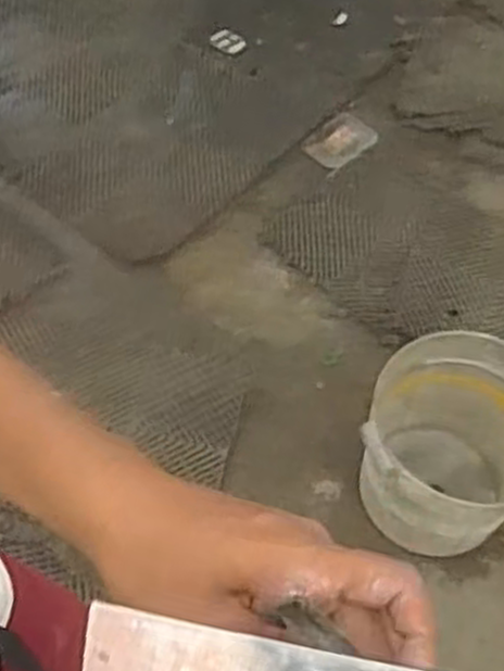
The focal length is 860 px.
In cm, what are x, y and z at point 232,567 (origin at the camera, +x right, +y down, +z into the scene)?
(-0.8, 9.6, 35.4)

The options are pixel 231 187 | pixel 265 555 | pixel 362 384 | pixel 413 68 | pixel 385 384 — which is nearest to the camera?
pixel 265 555

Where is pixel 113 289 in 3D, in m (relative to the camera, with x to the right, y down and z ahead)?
(-0.303, -0.101, 1.903)

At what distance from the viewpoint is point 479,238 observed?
1.903 m

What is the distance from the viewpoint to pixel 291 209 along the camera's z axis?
193.9cm

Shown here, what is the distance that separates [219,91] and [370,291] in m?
0.687

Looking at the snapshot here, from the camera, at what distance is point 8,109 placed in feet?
6.787

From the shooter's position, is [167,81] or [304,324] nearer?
[304,324]

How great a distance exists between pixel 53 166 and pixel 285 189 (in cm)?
54.8

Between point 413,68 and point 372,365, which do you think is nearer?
point 372,365

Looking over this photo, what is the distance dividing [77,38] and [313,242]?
80.5 centimetres

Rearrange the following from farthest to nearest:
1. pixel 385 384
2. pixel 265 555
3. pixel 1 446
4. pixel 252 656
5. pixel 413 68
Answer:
1. pixel 413 68
2. pixel 385 384
3. pixel 1 446
4. pixel 265 555
5. pixel 252 656

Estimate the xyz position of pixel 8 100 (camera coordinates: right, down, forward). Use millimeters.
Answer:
(-575, -554, 2074)

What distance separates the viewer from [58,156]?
6.752 ft

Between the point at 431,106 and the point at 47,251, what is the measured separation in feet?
3.259

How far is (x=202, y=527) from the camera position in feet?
1.199

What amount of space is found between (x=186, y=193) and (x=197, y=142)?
0.464ft

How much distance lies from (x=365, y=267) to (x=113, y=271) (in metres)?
0.553

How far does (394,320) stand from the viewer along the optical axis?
1801mm

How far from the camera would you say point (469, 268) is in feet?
6.016

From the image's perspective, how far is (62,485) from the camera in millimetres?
383

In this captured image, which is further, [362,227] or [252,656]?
[362,227]

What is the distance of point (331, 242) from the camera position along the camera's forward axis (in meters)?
1.890
